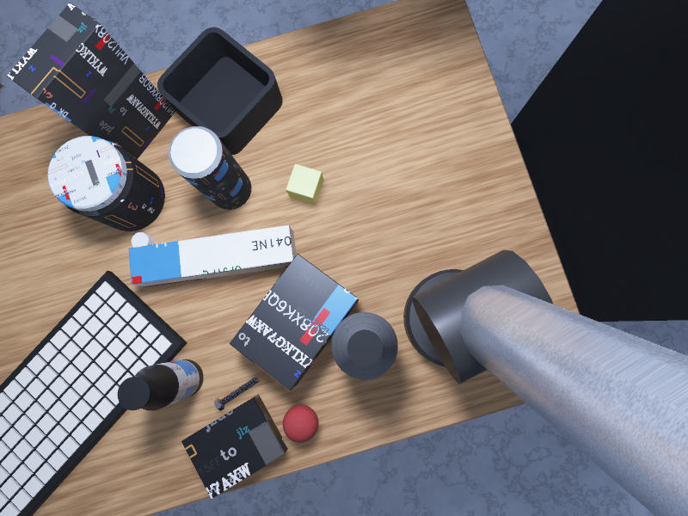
- Give the depth of the bin at (222,89) relative to the camera. Don't use digits.
- Sixty-one centimetres
- What distance separates the bin at (222,89) from the jar at (106,184)? Don't use digits.
- Twenty-one centimetres
- I need the depth offset of the jar at (106,184) relative to the bottle at (365,346), please. Don't use digits.
- Eight centimetres
- Estimate depth: point (390,291). Don't use digits.
- Fifty-seven centimetres
- Range to the can at (210,167)? Don't use digits.
- Forty-six centimetres
- How far from the camera would you say point (635,417) is? Don't use digits.
- Eighteen centimetres
